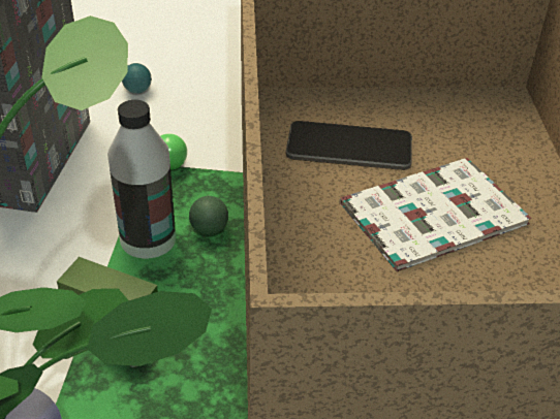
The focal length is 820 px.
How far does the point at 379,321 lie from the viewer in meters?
0.54

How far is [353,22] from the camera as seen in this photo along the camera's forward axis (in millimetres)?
1053

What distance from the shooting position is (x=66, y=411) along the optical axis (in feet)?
2.35

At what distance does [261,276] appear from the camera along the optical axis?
1.794ft

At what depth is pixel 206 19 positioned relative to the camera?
1.25m

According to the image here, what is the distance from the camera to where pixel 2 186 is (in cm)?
89.6

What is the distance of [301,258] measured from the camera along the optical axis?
0.87 metres

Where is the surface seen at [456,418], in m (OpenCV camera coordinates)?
(0.134, 0.159, 0.620)

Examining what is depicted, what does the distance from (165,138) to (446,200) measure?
32.9 centimetres

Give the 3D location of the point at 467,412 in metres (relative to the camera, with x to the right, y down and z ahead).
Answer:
(0.142, 0.153, 0.615)

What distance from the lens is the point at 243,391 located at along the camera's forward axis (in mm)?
738
